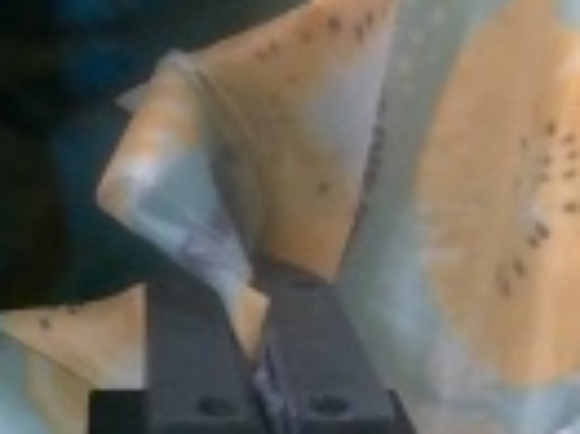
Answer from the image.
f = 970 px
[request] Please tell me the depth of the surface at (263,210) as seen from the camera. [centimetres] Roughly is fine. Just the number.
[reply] 12
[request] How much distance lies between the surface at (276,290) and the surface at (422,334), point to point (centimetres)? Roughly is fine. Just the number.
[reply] 2
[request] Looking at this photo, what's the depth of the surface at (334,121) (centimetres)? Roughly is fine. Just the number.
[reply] 11
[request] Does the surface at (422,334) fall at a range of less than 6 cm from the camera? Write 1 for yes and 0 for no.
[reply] 0
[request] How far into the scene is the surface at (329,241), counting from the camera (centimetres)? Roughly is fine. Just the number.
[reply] 12
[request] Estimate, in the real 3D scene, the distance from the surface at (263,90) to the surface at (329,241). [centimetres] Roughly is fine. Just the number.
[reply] 2
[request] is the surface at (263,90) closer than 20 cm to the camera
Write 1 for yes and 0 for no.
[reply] 1
